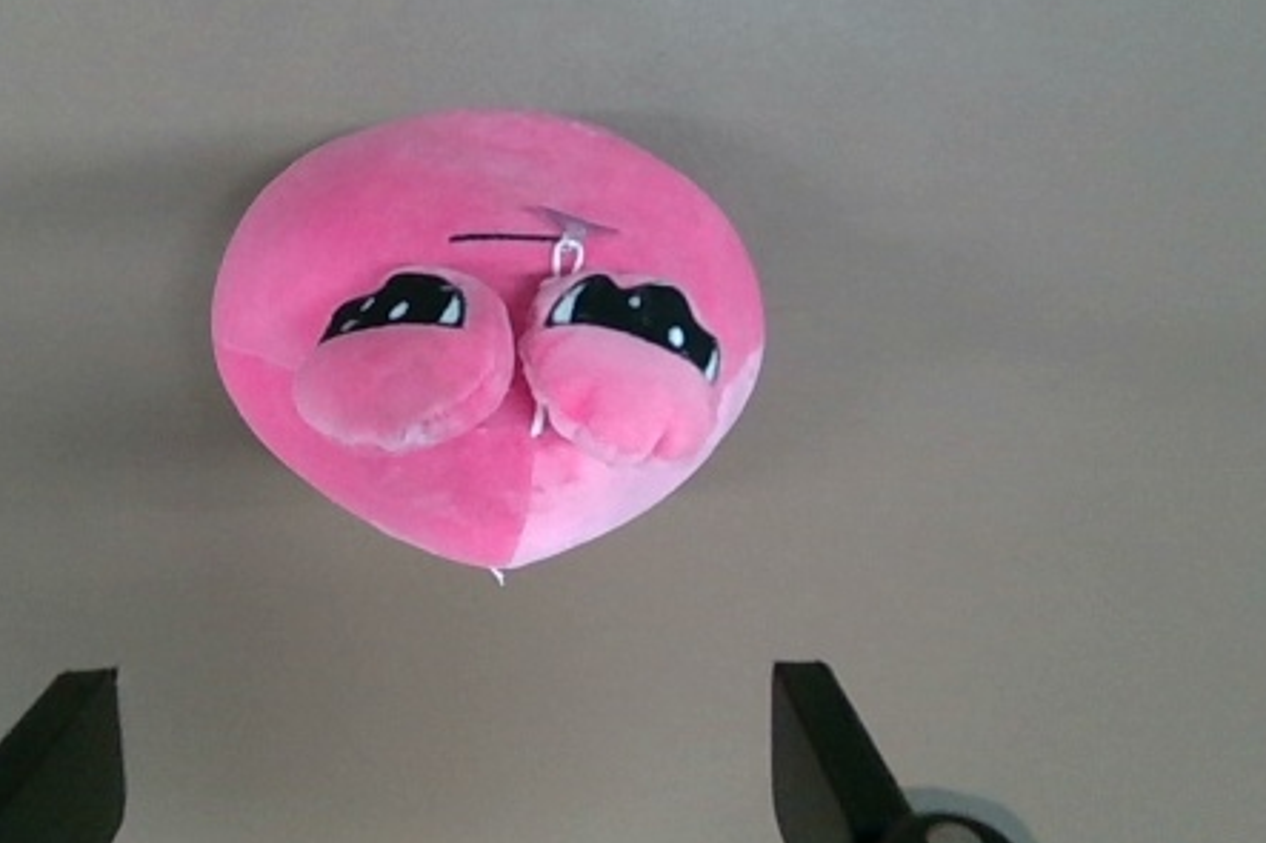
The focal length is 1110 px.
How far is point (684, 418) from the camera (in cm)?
28.1
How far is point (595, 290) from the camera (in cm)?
29.9
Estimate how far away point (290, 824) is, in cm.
51.3
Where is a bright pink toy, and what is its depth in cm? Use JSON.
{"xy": [487, 318], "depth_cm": 28.7}
